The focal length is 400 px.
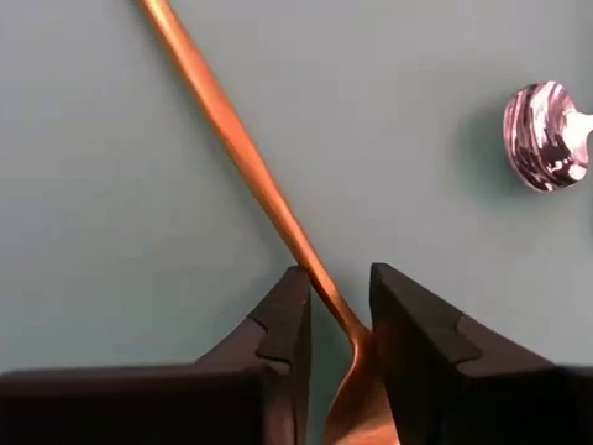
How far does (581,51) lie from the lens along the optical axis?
151mm

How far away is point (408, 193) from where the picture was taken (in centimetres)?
12.4

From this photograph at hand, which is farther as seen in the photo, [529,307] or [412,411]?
[529,307]

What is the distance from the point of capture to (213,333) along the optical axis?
0.104 m

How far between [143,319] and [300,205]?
0.168ft

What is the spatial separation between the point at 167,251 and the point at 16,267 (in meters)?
0.034

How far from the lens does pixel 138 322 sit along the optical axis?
3.90 inches

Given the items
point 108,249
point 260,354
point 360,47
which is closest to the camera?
point 260,354

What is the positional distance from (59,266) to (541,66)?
169 millimetres

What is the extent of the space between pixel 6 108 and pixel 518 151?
139 mm

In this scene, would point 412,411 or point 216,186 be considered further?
point 216,186

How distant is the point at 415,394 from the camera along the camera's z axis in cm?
7.5

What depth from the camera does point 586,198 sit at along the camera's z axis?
0.143 metres

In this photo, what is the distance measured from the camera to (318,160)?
0.117m

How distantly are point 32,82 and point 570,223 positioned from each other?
6.78 inches

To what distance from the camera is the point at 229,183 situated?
10.9 centimetres

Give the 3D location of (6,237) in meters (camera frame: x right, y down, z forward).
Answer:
(-0.069, 0.004, 0.093)

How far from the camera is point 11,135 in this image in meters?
0.096

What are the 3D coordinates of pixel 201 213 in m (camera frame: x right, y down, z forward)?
(-0.025, -0.002, 0.107)

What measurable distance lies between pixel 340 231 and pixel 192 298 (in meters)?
0.045

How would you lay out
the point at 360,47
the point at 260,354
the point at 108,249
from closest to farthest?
the point at 260,354 → the point at 108,249 → the point at 360,47

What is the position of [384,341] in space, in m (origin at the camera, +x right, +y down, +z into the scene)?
(0.020, 0.027, 0.092)
